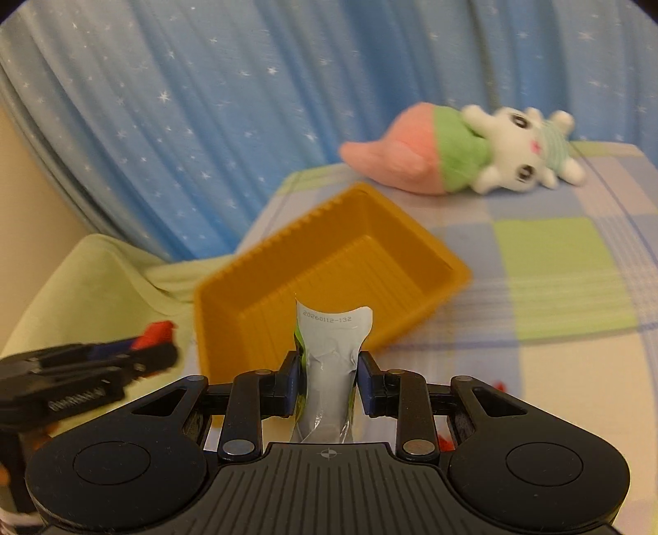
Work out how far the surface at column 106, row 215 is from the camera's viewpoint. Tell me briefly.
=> Estimated at 100.0 cm.
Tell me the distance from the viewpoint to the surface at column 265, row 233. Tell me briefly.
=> 54.3 cm from the camera.
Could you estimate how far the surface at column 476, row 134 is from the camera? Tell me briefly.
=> 35.6 cm from the camera.
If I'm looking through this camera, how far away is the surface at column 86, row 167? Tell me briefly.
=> I'd estimate 79.9 cm.
